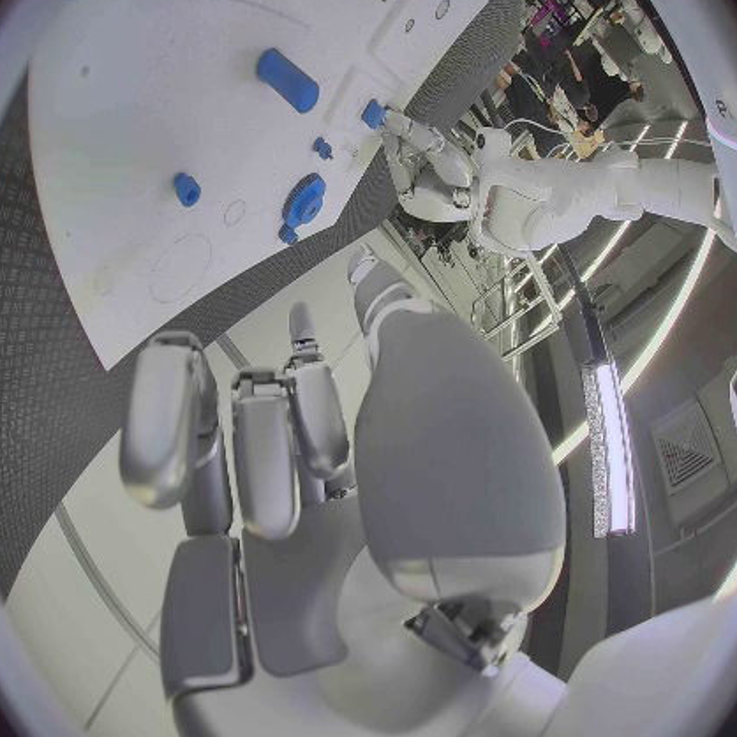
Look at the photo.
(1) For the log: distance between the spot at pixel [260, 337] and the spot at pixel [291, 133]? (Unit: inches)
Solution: About 43.4 inches
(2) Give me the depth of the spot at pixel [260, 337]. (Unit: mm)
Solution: About 1141 millimetres
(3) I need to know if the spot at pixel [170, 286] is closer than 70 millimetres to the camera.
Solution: No
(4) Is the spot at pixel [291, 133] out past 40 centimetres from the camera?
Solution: No
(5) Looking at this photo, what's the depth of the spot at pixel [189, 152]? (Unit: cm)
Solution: About 9.4 centimetres
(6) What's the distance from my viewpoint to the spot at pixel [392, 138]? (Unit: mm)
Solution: About 243 millimetres
